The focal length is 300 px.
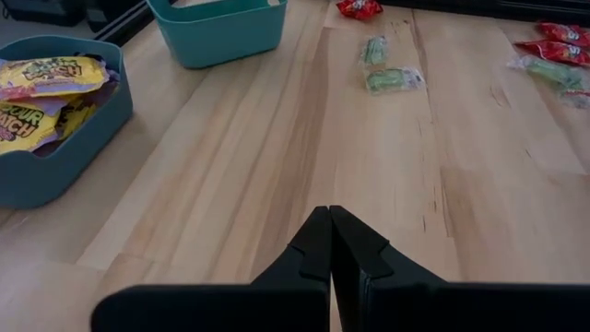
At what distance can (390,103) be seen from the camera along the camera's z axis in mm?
325

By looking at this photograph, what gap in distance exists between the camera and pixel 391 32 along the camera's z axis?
44.2 centimetres

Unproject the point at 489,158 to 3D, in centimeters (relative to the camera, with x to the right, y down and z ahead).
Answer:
(18.0, -1.0, 27.8)

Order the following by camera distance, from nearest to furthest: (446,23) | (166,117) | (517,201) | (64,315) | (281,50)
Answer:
(64,315), (517,201), (166,117), (281,50), (446,23)

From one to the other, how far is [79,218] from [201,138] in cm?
11.3

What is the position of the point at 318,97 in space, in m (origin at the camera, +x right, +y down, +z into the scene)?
(0.024, -0.078, 0.327)

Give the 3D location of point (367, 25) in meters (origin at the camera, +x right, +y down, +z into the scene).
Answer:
(0.108, -0.220, 0.455)

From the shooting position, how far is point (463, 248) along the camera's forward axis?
0.706ft

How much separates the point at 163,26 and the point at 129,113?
104 mm

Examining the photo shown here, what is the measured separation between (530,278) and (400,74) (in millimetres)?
245

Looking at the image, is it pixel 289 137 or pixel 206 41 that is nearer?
pixel 289 137

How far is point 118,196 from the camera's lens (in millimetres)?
231

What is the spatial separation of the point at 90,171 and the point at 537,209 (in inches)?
14.54

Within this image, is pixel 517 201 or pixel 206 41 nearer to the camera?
pixel 517 201

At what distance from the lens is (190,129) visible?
0.284 metres

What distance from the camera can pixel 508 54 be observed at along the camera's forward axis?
0.414 m

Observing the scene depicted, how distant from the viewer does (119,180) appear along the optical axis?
0.792 feet

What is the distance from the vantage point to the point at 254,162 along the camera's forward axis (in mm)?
260

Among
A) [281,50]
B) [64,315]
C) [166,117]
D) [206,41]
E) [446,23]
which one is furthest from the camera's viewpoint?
[446,23]

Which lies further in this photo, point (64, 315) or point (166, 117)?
point (166, 117)

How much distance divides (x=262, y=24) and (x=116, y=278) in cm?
30.4

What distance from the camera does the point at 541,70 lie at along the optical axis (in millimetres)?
371

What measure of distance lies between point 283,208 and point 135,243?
106 millimetres
